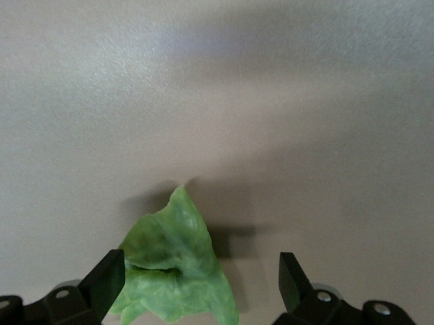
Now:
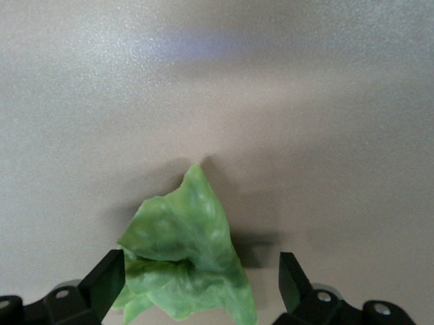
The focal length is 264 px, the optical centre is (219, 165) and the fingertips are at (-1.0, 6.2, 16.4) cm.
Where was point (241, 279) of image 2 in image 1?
[223, 284]
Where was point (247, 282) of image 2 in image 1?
[229, 287]
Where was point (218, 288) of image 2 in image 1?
[203, 293]
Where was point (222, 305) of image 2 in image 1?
[208, 309]
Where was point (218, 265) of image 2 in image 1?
[202, 272]
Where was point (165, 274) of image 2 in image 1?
[156, 281]
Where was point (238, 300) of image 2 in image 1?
[221, 303]
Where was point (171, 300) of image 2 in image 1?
[162, 304]
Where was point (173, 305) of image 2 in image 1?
[165, 309]
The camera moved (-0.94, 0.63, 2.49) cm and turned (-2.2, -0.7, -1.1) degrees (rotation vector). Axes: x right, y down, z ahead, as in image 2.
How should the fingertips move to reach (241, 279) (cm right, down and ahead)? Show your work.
Match in image 1: (223, 284)
Lens distortion: small
Corrected for the turn = (223, 284) rotated by (2.2, 0.7, 1.1) degrees = (224, 272)
Parallax in x = 224 - 241 = -17 px
Pixels from centre = 224 - 219 = 5 px
Depth = (focal length * move right - pixels from centre * move ahead) / parallax = (264 * (-0.94) - 5 * 2.49) / (-17) = (-248.16 - 12.45) / (-17) = -260.61 / (-17) = 15.3 cm
Right of the camera = (x - centre x) * depth / focal length = (241 - 219) * 15.3 / 264 = 1.3 cm
Down from the camera = (y - centre y) * depth / focal length = (279 - 165) * 15.3 / 264 = 6.6 cm
From the fingertips = (right, down, depth) - fingertips = (1.3, 6.6, 15.3) - (-1.0, 6.2, 16.4) = (2.3, 0.4, -1.1) cm
Is that point where the fingertips would close? maybe
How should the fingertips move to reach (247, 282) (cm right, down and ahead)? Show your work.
Match in image 1: (229, 287)
Lens distortion: small
Corrected for the turn = (229, 287) rotated by (2.2, 0.7, 1.1) degrees = (230, 275)
Parallax in x = 230 - 247 = -17 px
Pixels from centre = 230 - 219 = 11 px
Depth = (focal length * move right - pixels from centre * move ahead) / parallax = (264 * (-0.94) - 11 * 2.49) / (-17) = (-248.16 - 27.39) / (-17) = -275.55 / (-17) = 16.2 cm
Right of the camera = (x - centre x) * depth / focal length = (247 - 219) * 16.2 / 264 = 1.7 cm
Down from the camera = (y - centre y) * depth / focal length = (282 - 165) * 16.2 / 264 = 7.2 cm
From the fingertips = (right, down, depth) - fingertips = (1.7, 7.2, 16.2) - (-1.0, 6.2, 16.4) = (2.7, 1.0, -0.2) cm
Is that point where the fingertips would close? maybe
